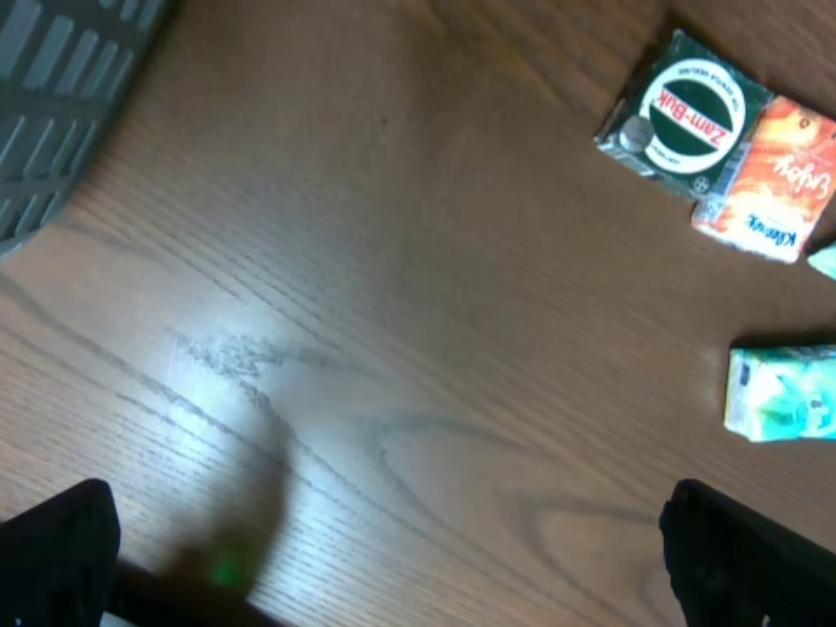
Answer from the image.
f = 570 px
the snack bag at (758,215) horizontal offset from tool tip: 0.20 metres right
the snack bag at (758,215) offset from the fingertips along pointing direction: 0.22 metres
